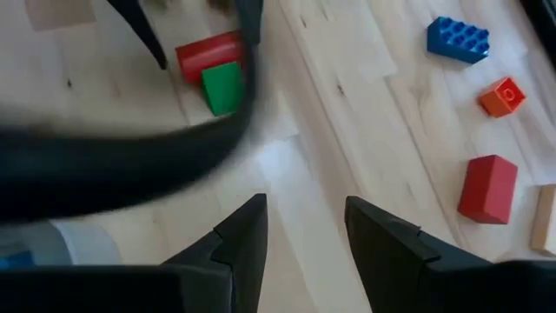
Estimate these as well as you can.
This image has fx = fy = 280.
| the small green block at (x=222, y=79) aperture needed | 3.3 cm |
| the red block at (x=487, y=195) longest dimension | 6.7 cm |
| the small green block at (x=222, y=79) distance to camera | 23.1 cm |
